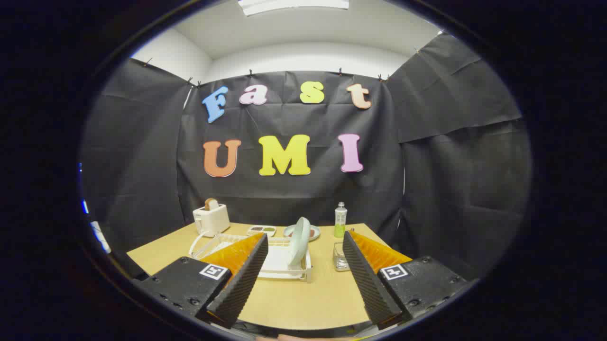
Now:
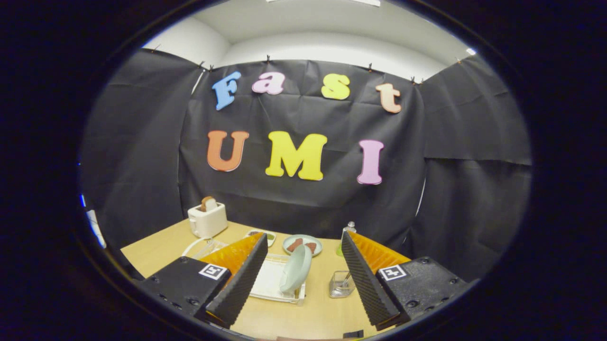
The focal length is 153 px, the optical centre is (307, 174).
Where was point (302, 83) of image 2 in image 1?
[283, 92]
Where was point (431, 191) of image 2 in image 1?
[412, 171]
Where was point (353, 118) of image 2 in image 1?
[330, 117]
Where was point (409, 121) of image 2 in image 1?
[380, 114]
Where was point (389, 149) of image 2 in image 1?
[365, 140]
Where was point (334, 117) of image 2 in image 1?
[314, 119]
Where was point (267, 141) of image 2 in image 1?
[257, 146]
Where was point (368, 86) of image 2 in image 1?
[340, 89]
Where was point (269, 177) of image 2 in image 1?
[263, 177]
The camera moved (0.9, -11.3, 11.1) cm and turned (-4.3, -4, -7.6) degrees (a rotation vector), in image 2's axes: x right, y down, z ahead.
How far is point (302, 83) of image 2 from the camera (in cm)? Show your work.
Same point in image 1: (283, 92)
Lens distortion: too large to triangulate
Depth by eye ≈ 84.2 cm
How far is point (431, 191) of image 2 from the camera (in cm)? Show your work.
Same point in image 1: (412, 171)
Lens distortion: too large to triangulate
Depth by eye ≈ 72.5 cm
